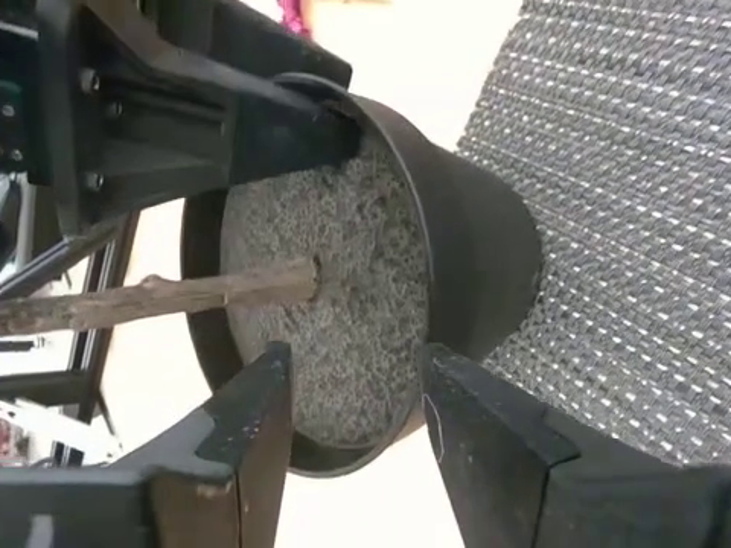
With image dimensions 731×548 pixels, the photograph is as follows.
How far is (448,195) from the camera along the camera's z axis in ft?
0.427

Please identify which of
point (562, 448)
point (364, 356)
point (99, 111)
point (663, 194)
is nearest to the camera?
point (562, 448)

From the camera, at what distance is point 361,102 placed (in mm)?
137

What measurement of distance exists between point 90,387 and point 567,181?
56.8 centimetres

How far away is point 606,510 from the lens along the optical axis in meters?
0.053

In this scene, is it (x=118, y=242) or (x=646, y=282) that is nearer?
(x=646, y=282)

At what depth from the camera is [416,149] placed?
13.0 cm

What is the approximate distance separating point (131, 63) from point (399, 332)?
96 mm

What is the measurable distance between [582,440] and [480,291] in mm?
74

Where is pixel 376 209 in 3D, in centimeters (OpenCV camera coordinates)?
(0.3, -1.9, 14.4)

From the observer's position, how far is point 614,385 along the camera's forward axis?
0.181m

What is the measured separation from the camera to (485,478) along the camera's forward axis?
3.09 inches

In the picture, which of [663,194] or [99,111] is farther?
[663,194]

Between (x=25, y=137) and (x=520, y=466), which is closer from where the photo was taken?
(x=520, y=466)

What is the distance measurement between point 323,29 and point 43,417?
0.496m

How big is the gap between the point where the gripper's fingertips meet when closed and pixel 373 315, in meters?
0.039

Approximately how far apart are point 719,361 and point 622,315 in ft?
0.097

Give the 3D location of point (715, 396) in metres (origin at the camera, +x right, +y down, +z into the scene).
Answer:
(0.107, 0.038, 0.162)

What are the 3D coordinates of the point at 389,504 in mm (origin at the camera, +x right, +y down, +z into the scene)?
(11, 115, 248)

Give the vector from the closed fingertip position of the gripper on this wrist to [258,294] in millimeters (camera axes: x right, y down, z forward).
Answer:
(-35, -13, 51)

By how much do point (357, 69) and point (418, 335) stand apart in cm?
19.3

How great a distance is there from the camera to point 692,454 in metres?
0.165

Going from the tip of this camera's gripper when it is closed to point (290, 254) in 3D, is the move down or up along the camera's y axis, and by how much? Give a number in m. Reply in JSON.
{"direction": "up", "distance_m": 0.026}

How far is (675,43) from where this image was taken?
173mm

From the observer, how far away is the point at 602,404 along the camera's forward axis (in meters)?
0.183

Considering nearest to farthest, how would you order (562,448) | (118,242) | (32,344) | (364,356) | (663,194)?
(562,448)
(364,356)
(663,194)
(118,242)
(32,344)

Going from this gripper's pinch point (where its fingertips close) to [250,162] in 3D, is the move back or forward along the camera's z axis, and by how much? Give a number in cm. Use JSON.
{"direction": "forward", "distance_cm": 2.6}
